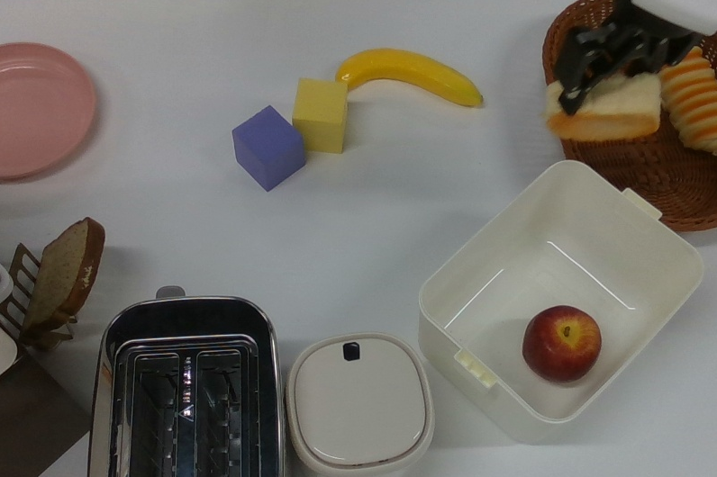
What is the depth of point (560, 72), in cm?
70.8
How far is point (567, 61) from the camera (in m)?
0.69
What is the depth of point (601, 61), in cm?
70.0
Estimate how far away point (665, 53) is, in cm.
70.6
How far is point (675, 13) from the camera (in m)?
0.56
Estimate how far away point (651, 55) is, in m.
0.72
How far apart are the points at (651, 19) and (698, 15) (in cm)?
7.9
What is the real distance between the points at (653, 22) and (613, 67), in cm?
6.4
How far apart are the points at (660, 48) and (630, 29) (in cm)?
4.8
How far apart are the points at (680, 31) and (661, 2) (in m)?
0.09
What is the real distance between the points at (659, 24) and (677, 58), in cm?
11.4
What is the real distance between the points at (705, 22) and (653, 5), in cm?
3.8
